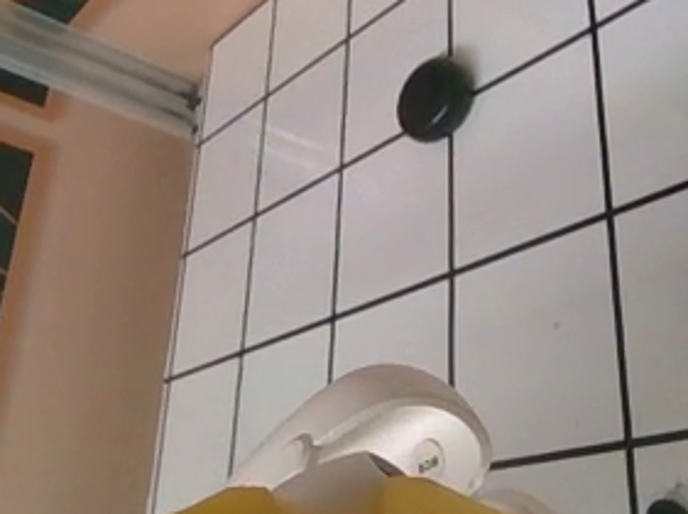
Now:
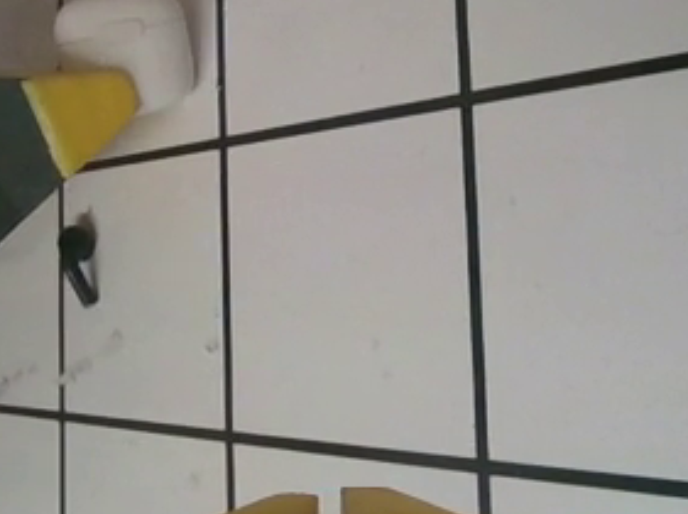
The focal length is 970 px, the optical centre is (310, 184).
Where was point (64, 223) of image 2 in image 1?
[639, 500]
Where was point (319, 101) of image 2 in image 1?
out of view
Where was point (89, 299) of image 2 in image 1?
out of view
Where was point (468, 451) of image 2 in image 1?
out of view
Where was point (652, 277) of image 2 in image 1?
out of view
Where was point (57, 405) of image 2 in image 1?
out of view
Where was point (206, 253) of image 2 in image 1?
out of view
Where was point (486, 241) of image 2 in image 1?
out of view
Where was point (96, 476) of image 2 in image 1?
out of view
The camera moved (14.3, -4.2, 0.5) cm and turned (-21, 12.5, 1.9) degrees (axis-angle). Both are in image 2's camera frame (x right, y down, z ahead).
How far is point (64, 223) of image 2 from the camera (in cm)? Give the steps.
Match in image 1: (639, 500)
Lens distortion: small
Corrected for the turn = (639, 500) rotated by (21, -12.5, -1.9) degrees = (408, 120)
Disparity in x = 408 - 64 = 344 px
Pixels from centre = 408 - 310 = 98 px
Depth = (focal length * move right - pixels from centre * move ahead) / disparity = (970 * 14.3 - 98 * 0.5) / 344 = (13871 - 49) / 344 = 13822 / 344 = 40.2 cm
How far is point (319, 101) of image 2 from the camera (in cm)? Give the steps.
Match in image 1: out of view, so can't triangulate
Depth by eye ≈ 30.7 cm
